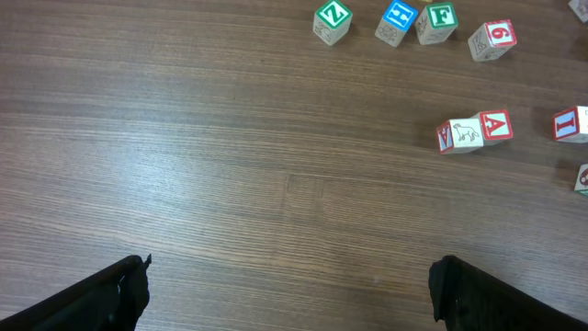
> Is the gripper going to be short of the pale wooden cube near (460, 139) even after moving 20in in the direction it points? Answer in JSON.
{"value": false}
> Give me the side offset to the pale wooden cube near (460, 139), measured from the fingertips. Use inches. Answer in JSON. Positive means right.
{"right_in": 6.3}
